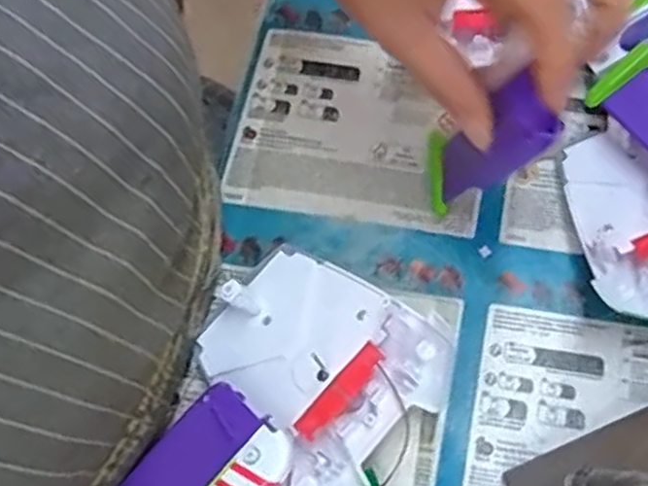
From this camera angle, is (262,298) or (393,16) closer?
(393,16)

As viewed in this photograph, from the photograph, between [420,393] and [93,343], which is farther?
[420,393]

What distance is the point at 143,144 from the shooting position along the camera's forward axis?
0.255 m

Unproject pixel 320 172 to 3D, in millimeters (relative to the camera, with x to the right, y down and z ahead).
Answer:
(0, -37, 377)

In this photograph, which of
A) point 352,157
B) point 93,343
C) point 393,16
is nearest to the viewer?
point 93,343

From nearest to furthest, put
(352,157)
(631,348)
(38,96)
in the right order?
(38,96)
(631,348)
(352,157)

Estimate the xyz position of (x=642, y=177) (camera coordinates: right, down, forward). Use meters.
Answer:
(0.157, -0.033, 0.327)

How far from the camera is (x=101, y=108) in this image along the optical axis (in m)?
0.238

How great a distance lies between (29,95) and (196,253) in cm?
10.4

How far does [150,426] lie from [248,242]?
0.101 metres

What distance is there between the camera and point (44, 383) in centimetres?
23.6

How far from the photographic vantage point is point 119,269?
256mm

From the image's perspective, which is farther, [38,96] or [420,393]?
[420,393]

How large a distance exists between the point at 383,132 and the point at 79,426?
211 mm

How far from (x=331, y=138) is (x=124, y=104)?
0.156 metres

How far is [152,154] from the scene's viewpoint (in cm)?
25.9

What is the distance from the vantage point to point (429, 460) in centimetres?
31.4

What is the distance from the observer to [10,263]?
0.225 meters

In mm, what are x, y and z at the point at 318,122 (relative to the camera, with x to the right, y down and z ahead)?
(-1, -65, 391)

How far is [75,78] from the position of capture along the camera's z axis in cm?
22.9

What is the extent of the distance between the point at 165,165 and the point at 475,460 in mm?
181

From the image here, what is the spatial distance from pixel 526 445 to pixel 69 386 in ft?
0.616

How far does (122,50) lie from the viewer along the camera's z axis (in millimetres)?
246
